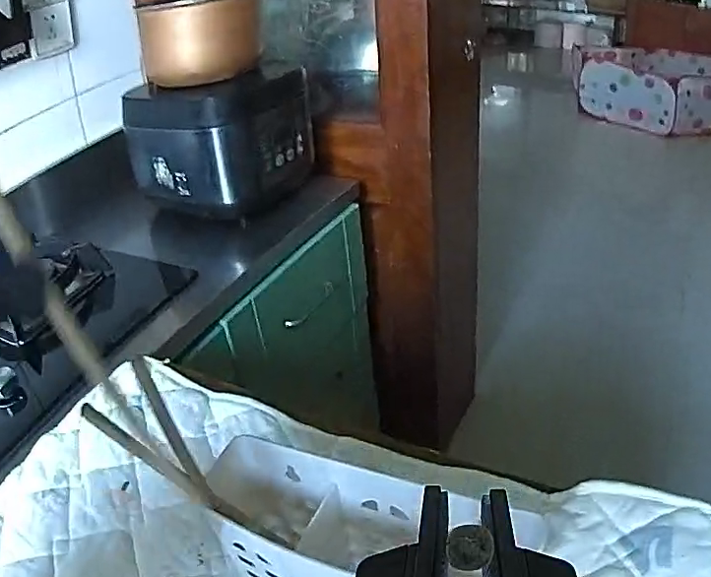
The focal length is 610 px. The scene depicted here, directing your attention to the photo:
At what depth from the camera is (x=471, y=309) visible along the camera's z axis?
58.24 inches

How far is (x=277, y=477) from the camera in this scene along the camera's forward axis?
366 millimetres

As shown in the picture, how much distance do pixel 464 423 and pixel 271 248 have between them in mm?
918

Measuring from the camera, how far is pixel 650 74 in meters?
3.329

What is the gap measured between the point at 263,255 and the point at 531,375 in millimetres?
1113

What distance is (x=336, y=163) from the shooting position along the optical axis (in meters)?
1.158

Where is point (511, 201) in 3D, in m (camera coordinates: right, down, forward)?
(0.705, -0.408, 2.702)

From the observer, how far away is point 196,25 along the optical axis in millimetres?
853

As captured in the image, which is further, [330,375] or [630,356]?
[630,356]

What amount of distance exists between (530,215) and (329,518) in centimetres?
241.9

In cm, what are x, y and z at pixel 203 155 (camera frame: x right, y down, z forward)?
(-24.3, -21.1, 92.4)

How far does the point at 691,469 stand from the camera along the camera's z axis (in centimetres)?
135.7

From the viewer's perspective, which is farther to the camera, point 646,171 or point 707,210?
point 646,171

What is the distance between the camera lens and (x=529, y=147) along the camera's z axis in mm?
3294

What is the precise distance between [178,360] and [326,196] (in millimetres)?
422

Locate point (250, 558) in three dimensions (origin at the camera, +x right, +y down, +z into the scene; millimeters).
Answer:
(-68, 159, 336)

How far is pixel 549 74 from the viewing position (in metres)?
4.284

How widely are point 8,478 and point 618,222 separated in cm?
251.4

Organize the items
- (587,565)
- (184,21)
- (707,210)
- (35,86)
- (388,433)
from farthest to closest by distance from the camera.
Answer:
(707,210)
(388,433)
(35,86)
(184,21)
(587,565)

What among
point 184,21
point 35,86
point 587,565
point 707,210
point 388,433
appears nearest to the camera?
point 587,565

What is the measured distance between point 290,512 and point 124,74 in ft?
3.694

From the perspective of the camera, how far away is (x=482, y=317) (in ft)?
6.578

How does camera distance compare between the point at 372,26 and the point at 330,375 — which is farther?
the point at 330,375
